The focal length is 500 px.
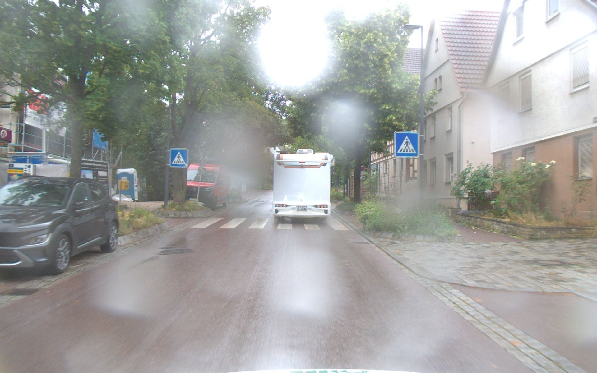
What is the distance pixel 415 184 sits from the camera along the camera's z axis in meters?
34.4

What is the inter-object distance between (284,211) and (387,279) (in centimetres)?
1070

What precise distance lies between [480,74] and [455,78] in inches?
50.1

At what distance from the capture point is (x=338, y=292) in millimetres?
7305

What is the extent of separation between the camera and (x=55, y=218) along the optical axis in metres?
8.28

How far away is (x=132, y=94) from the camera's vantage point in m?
11.9

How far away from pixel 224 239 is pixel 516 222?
28.8 feet

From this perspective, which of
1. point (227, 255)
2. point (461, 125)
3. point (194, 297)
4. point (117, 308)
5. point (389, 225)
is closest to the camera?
point (117, 308)

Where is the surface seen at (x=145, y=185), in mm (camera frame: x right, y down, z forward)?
(-12557, 138, 39871)

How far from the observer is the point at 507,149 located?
2010cm

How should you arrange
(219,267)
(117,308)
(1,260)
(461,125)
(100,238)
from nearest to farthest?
1. (117,308)
2. (1,260)
3. (219,267)
4. (100,238)
5. (461,125)

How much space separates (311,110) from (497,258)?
654 inches

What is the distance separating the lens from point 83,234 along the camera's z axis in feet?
29.9

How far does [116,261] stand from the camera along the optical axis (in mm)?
9850

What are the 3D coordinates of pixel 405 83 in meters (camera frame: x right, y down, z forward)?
(4.95, -4.62, 24.26)

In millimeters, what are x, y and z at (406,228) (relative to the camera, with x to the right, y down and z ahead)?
(2981, 1253, 14545)

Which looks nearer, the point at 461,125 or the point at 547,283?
the point at 547,283

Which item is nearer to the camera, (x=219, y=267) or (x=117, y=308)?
(x=117, y=308)

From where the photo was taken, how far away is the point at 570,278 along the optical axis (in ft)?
28.4

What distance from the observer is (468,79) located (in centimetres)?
2461

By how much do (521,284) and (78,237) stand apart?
7678 millimetres

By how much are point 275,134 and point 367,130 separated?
12.7 metres

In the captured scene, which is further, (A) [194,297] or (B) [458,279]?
(B) [458,279]
